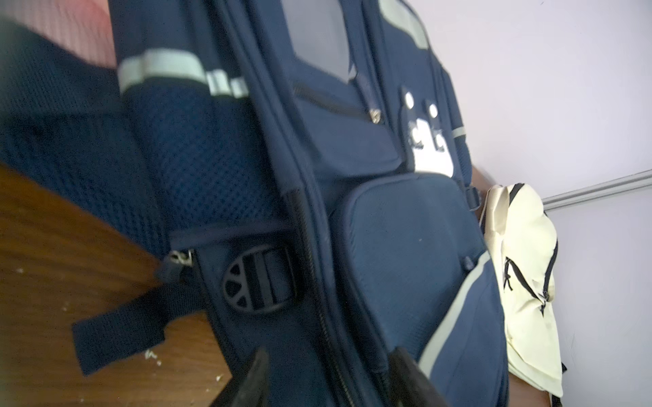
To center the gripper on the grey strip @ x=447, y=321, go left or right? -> Right!
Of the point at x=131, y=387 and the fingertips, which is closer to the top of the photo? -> The fingertips are closer to the top edge than the point at x=131, y=387.
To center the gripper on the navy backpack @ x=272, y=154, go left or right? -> Left!
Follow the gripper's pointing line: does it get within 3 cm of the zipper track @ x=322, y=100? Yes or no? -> no
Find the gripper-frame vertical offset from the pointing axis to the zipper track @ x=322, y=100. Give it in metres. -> Shift 0.081 m up.
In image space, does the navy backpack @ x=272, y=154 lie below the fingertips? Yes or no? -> No.
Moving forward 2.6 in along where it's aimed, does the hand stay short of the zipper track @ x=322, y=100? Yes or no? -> yes
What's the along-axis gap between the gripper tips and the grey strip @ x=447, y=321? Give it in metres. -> About 0.044 m, forward only.
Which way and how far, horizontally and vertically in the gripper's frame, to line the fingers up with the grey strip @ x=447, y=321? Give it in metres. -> The gripper should go 0.084 m right and 0.046 m down.
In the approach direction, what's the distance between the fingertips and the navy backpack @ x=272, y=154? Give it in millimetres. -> 43 mm forward.
